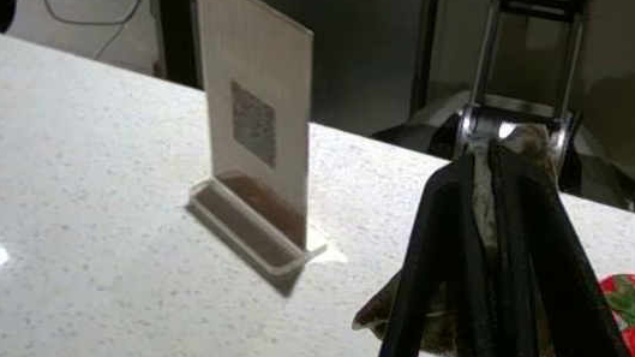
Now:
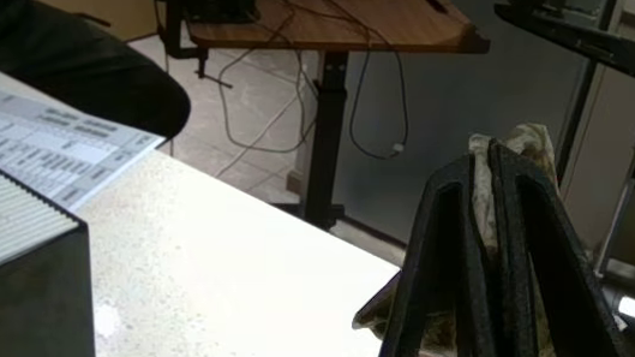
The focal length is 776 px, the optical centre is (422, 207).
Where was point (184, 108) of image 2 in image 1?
[8, 0]
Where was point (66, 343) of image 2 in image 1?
out of view
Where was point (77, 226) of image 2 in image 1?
out of view
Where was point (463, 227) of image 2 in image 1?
on the gripper
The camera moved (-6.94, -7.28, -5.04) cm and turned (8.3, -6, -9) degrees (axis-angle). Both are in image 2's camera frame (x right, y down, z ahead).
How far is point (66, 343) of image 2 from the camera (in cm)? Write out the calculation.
Match in image 1: out of view, so can't triangulate
Depth by eye ≈ 46.7 cm
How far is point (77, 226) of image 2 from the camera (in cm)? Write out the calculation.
Match in image 1: out of view, so can't triangulate
Depth by eye ≈ 44.0 cm
